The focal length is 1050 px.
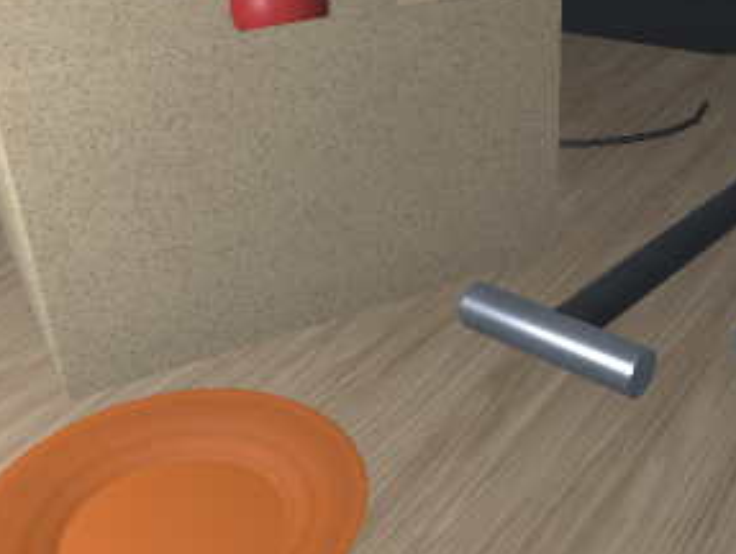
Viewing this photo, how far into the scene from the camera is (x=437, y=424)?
0.514m

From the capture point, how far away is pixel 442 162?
59.1 cm

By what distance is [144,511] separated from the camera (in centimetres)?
47.2

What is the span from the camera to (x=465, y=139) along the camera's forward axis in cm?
59.1

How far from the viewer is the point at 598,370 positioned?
1.694 feet

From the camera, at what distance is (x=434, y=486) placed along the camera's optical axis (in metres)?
0.475

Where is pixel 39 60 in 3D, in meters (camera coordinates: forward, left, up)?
(0.663, 0.198, 0.133)

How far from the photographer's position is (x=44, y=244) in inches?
20.30

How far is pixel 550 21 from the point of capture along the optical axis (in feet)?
1.905

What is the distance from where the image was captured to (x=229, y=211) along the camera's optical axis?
1.799 ft
